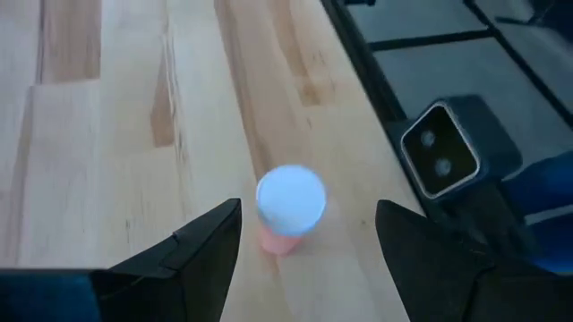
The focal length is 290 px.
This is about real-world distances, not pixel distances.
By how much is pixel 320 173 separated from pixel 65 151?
15.5cm

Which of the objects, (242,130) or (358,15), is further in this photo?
(358,15)

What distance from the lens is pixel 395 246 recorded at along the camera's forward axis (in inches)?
3.67

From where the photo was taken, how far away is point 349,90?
0.22 meters

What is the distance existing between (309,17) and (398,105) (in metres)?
0.11

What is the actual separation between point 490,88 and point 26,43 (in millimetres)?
1699

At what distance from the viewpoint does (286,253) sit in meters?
0.16

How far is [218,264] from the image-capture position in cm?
7.7

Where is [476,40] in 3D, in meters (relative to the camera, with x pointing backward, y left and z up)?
(-1.561, -1.024, 0.671)

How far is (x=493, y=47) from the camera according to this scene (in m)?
1.55

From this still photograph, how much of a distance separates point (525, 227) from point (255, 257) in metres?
0.13

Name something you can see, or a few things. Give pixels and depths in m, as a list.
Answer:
- pink vial (288, 207): 0.108 m

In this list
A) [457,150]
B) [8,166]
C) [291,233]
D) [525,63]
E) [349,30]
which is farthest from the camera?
[525,63]

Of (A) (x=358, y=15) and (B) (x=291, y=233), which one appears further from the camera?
(A) (x=358, y=15)

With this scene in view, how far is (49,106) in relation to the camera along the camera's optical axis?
0.609ft

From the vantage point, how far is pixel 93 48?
0.692ft

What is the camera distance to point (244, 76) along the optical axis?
0.701 ft

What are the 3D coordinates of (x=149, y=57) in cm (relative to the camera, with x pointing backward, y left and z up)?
(-21.2, 10.2, 7.8)
